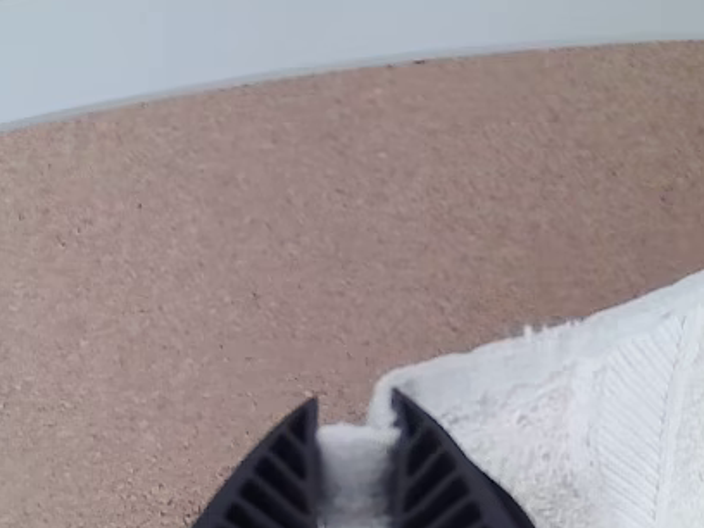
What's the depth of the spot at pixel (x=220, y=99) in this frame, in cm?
26.7 cm.
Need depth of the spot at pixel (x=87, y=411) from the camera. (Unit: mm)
250 mm.
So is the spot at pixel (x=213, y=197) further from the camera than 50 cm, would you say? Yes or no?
No.
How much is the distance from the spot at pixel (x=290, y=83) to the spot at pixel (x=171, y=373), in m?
0.089 m.
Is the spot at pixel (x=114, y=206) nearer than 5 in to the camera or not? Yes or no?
No.
